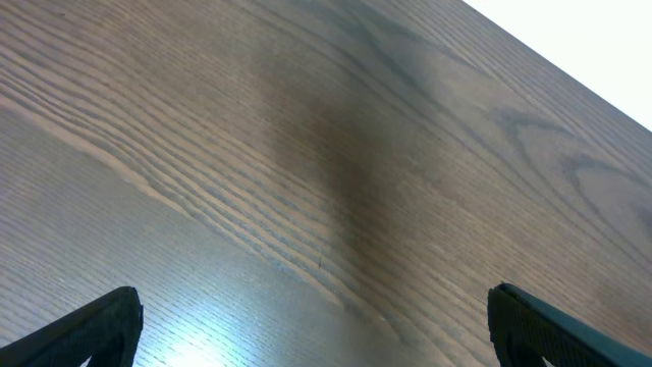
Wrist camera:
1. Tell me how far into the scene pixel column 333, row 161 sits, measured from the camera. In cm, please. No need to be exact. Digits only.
32
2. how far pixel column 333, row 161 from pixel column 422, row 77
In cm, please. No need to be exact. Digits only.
14
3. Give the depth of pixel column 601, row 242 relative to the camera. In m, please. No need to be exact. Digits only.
0.36
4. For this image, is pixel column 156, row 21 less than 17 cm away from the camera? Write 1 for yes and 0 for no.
0
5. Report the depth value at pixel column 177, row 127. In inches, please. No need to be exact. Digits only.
12
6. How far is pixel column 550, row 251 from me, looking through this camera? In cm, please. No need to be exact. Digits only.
35
